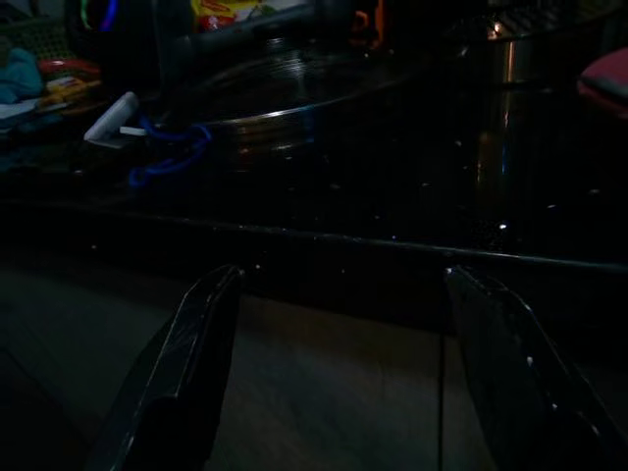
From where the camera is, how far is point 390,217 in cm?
17.1

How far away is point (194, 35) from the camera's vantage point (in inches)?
17.43

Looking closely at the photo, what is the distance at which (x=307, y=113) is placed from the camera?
0.30 m

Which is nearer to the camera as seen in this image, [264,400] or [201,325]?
[201,325]

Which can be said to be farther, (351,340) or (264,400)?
(264,400)

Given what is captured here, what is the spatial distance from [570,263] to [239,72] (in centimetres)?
38.4

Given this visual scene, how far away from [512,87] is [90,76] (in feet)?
2.19

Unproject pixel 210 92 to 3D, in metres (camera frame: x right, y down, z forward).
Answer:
(-0.112, -0.145, 0.416)

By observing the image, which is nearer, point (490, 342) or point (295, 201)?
point (490, 342)

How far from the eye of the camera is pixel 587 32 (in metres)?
0.28

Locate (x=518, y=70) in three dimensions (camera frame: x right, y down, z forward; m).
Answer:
(0.150, -0.120, 0.296)

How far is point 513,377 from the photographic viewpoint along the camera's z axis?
74 millimetres

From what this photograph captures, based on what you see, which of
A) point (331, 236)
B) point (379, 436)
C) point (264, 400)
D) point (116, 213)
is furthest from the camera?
point (264, 400)

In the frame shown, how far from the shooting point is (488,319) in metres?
0.09

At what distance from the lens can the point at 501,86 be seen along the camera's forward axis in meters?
0.30

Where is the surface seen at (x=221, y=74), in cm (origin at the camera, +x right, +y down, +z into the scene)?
(-10.5, -17.0, 43.2)

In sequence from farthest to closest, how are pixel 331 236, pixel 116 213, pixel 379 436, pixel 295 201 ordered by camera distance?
pixel 379 436 > pixel 116 213 > pixel 295 201 > pixel 331 236

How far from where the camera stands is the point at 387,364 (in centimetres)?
23.0

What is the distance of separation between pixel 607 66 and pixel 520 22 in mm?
131

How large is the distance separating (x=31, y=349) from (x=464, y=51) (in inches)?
24.73

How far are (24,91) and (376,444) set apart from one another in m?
0.72

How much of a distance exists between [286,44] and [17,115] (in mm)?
421

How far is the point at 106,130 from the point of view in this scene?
360mm
